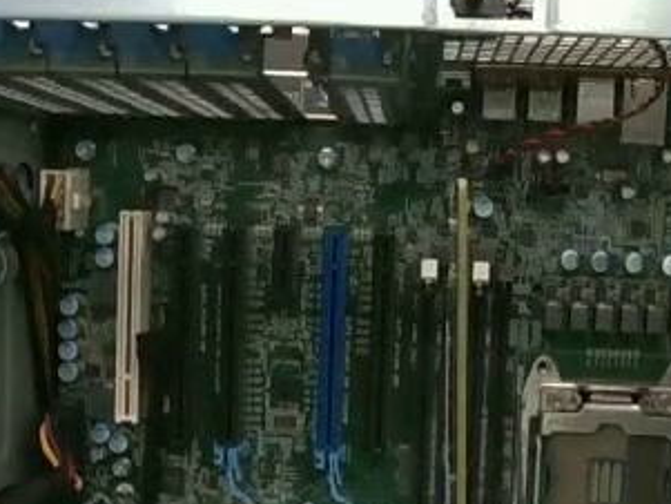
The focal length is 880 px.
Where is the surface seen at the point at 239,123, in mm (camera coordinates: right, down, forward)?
(-39, -53, 370)

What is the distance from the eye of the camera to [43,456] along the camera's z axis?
37.8 cm

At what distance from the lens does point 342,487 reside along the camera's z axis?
0.367 metres

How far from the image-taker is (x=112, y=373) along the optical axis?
1.230 ft

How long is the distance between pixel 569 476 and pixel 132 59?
235mm

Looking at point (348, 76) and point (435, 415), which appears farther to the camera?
point (435, 415)

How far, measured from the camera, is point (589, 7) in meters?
0.208

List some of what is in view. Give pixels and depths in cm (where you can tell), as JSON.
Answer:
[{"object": "ram", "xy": [462, 362]}, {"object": "socket", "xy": [607, 482], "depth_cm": 35.4}]

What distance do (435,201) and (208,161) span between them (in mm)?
96

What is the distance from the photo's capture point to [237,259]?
369 millimetres

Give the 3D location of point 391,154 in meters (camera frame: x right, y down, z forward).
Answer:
(0.024, -0.040, 0.364)

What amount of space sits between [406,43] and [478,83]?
102mm

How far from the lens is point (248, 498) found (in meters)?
0.356

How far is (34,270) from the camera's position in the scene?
1.169 feet

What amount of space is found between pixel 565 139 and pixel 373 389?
0.426 feet

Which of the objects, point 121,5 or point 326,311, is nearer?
point 121,5

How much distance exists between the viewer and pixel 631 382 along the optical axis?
354 mm

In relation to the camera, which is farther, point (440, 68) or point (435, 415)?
point (435, 415)
